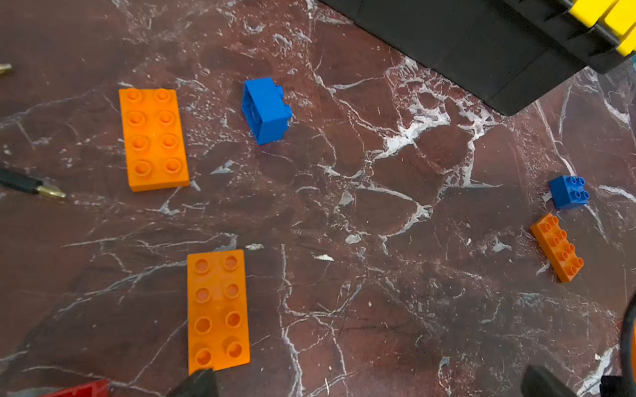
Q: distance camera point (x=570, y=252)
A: 296 millimetres
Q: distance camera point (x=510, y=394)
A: 241 millimetres
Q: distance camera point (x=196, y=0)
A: 278 millimetres
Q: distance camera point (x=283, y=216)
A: 239 millimetres
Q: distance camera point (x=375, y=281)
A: 241 millimetres
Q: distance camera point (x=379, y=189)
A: 270 millimetres
